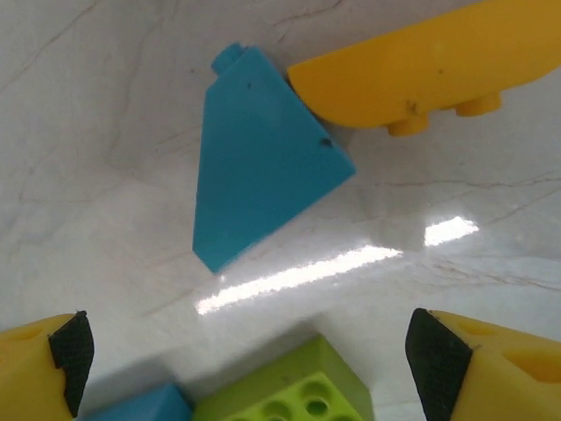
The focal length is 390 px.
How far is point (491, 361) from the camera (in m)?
0.065
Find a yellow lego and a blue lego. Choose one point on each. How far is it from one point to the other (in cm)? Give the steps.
Yellow lego: pixel (453, 60), depth ~ 8.1 cm
Blue lego: pixel (270, 160), depth ~ 9.4 cm
Offset in the image plane ~ 4.3 cm
Depth offset = 9.4 - 8.1 = 1.3 cm
Distance = sqrt(offset in the image plane**2 + depth offset**2) = sqrt(4.3**2 + 1.3**2) = 4.5 cm
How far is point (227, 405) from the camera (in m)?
0.142
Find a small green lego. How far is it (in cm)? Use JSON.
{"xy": [307, 386], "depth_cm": 12.6}
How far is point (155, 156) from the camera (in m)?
0.133
